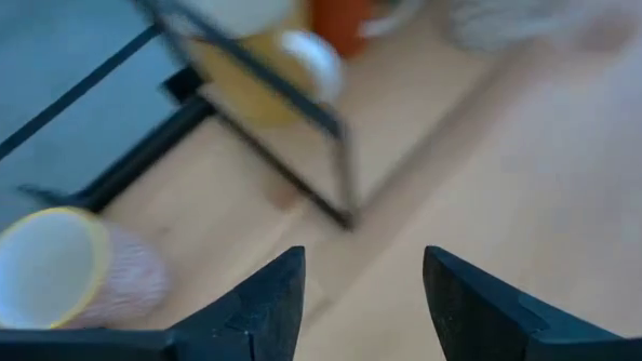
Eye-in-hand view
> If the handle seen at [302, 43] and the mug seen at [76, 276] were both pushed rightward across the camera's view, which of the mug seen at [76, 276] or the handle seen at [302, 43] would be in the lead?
the handle
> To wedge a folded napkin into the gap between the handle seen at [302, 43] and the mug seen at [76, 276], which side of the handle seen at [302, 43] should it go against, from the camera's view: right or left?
left
